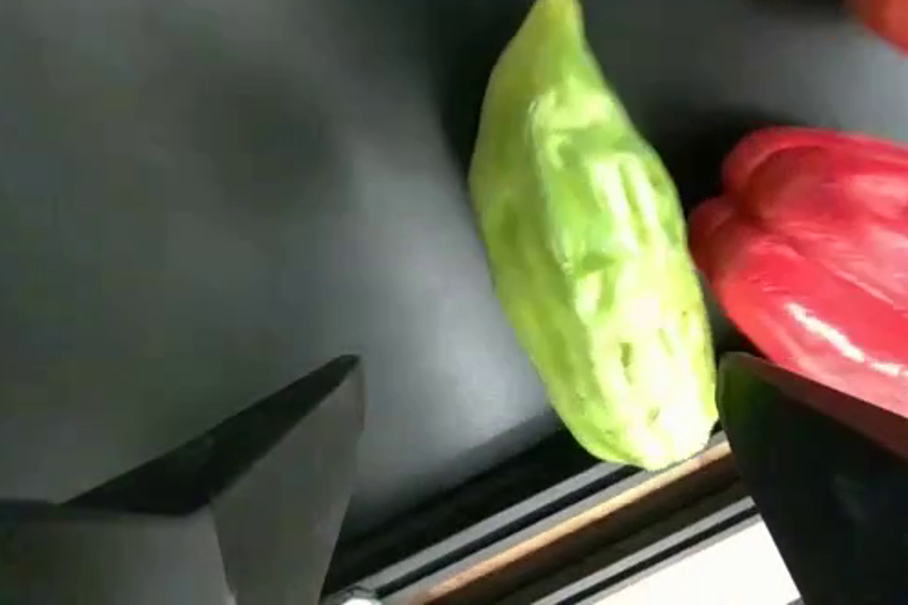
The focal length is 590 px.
Along the gripper's axis, how far is the green cucumber seen at (595, 296) ahead of the jaws, in mm? Answer in a sentence. Measured along the approach axis, the fingertips are short of the green cucumber seen at (595, 296) by 23 mm.
Across and up/down, how far is the green cucumber seen at (595, 296) from where the TCP is pointing, in mm? Answer in a sentence. The horizontal and vertical correction to target the green cucumber seen at (595, 296) is 11 mm to the right and 7 mm up.
Determine if the end effector, advanced 80 mm along its pointing direction, would still be short of the red pepper seen at (888, 305). no
to reach the red pepper seen at (888, 305) do the jaws go right? yes
